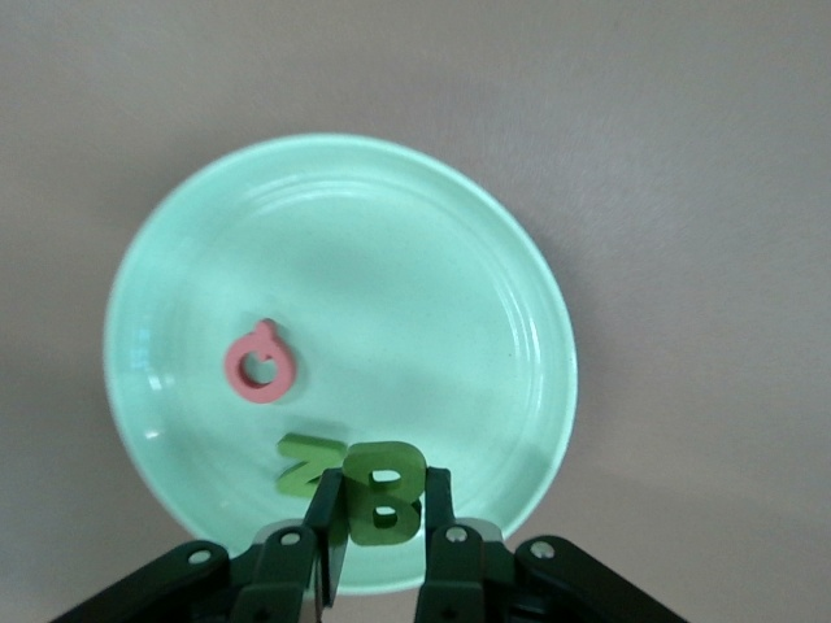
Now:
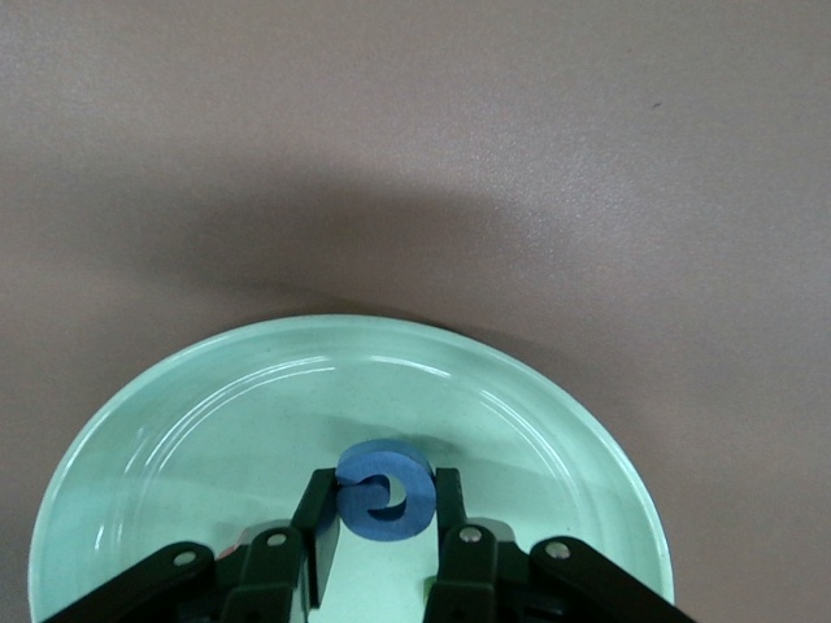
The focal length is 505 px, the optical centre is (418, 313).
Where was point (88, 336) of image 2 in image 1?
[172, 152]
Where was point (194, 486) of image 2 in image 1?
[231, 278]
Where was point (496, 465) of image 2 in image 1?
[460, 291]
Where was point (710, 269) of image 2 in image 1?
[642, 157]
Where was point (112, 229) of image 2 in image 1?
[203, 71]
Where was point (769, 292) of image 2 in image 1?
[686, 182]
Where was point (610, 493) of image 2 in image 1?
[541, 316]
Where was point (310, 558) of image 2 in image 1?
on the gripper
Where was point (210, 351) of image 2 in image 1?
[263, 156]
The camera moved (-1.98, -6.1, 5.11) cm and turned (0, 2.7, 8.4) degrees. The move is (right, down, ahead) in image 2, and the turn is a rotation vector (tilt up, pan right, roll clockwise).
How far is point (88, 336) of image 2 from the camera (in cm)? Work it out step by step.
In image 1: (172, 152)
Lens distortion: small
With the camera's turn undone = (172, 152) rotated by (0, -2.7, -8.4) degrees = (120, 188)
Disparity in y = 188 − 336 = -148 px
Pixels from centre = 188 − 313 = -125 px
Depth = (focal length × move down − pixels from centre × move ahead) ÷ disparity = (505 × (-6.1) − (-125) × 5.11) ÷ (-148) = (-3080.5 − (-638.75)) ÷ (-148) = -2441.75 ÷ (-148) = 16.5 cm
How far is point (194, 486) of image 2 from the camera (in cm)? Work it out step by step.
In image 1: (231, 278)
Lens distortion: small
With the camera's turn undone = (231, 278) rotated by (0, -2.7, -8.4) degrees = (200, 307)
Disparity in y = 307 − 486 = -179 px
Pixels from centre = 307 − 313 = -6 px
Depth = (focal length × move down − pixels from centre × move ahead) ÷ disparity = (505 × (-6.1) − (-6) × 5.11) ÷ (-179) = (-3080.5 − (-30.66)) ÷ (-179) = -3049.84 ÷ (-179) = 17.0 cm
